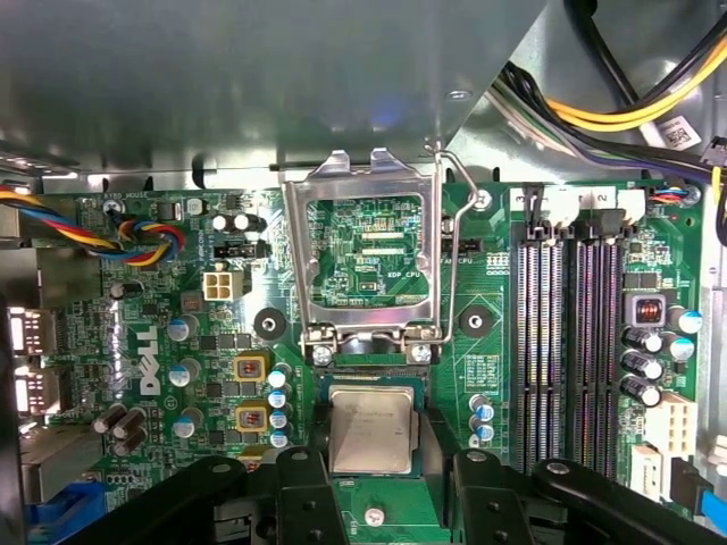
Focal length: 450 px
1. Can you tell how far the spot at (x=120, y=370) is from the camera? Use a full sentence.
The distance between the lens and the spot at (x=120, y=370) is 17.0 cm.
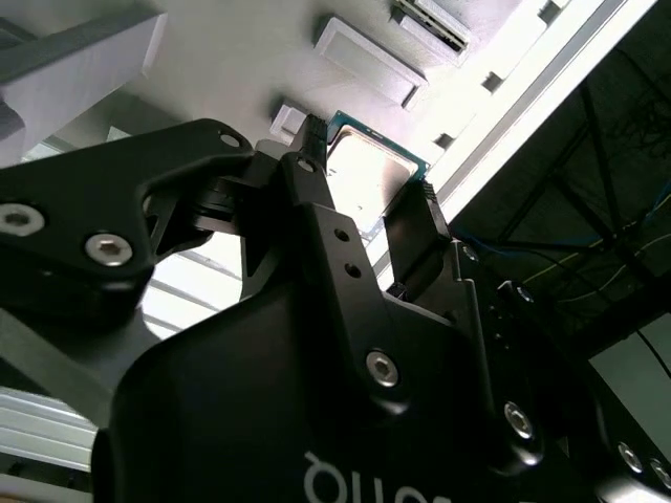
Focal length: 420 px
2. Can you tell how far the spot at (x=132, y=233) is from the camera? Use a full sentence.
The distance between the lens and the spot at (x=132, y=233) is 7.0 cm.
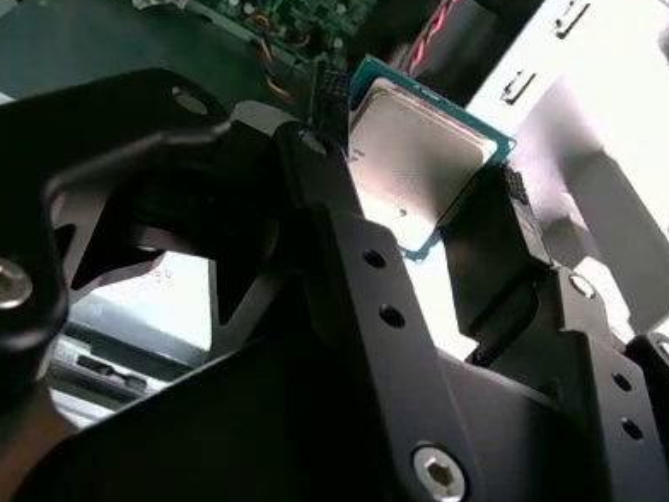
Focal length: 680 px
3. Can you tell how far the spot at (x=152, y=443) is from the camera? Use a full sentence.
The distance between the lens and the spot at (x=152, y=443) is 6.5 cm.
